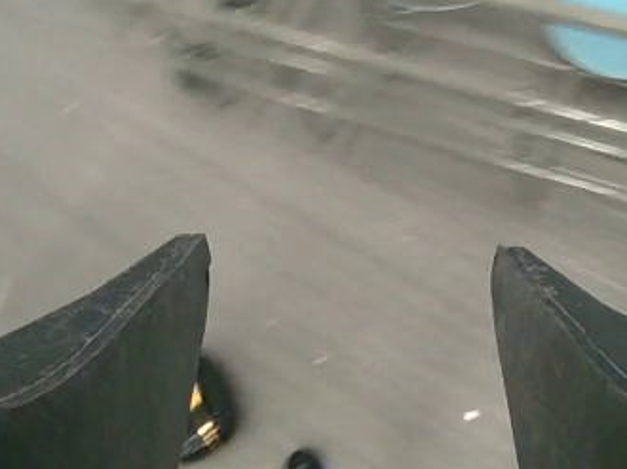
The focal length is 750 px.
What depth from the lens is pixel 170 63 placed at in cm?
47.1

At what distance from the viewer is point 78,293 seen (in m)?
0.43

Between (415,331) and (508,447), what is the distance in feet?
0.23

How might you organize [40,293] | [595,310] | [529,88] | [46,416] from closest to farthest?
[46,416], [595,310], [529,88], [40,293]

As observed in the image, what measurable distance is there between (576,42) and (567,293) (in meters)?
0.25

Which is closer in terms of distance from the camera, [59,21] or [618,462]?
[618,462]

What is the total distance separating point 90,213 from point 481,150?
0.759 ft

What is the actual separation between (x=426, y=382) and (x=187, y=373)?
0.803 feet

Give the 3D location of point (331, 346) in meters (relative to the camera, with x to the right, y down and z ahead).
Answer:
(0.010, 0.057, 0.387)

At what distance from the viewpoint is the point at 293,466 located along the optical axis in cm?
36.3

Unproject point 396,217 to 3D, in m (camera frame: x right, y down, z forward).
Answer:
(0.045, -0.009, 0.400)

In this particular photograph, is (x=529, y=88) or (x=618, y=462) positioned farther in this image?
(x=529, y=88)

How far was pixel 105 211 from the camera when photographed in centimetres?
44.8

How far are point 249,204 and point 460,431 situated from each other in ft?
0.55

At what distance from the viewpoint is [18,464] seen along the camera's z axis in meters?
0.07

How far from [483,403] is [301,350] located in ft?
0.31

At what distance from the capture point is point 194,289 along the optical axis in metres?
0.14

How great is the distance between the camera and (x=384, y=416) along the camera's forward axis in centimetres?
36.9

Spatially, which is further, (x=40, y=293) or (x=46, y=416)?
(x=40, y=293)

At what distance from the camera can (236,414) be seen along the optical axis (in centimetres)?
38.4

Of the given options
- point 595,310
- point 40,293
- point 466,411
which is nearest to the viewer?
point 595,310

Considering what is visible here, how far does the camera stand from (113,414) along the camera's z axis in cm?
9.9

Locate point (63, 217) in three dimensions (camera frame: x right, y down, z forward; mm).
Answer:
(-148, -11, 454)
